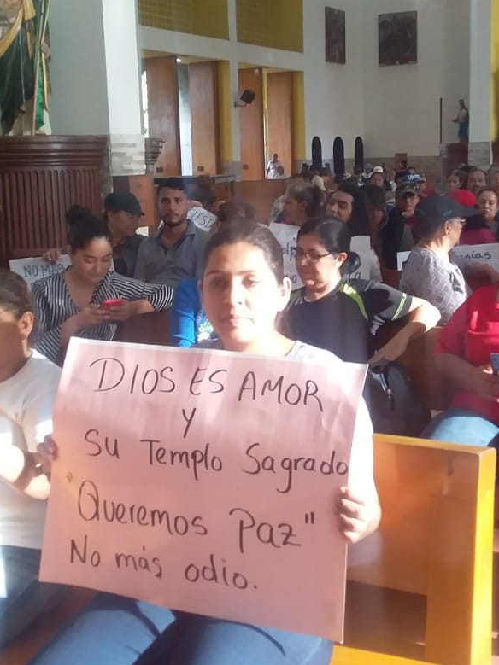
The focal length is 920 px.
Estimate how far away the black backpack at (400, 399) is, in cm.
319.1
